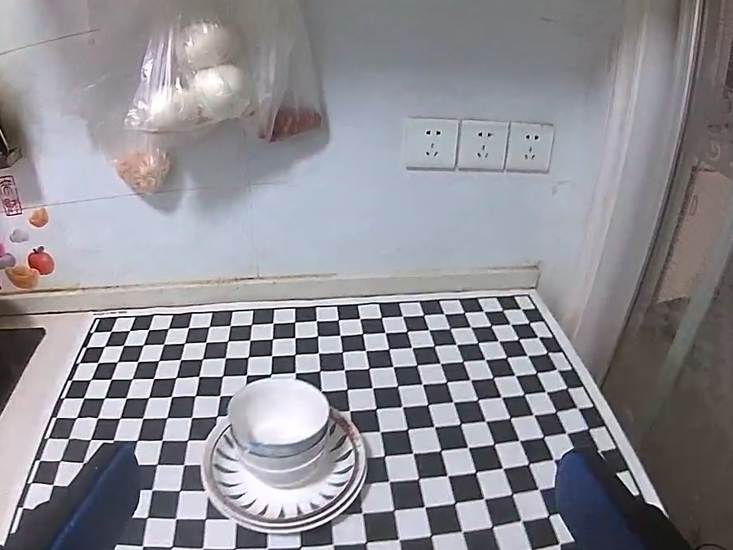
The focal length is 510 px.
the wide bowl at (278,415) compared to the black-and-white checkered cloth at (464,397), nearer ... wide bowl
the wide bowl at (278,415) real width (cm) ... 12.4
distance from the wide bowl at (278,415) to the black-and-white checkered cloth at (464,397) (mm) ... 345
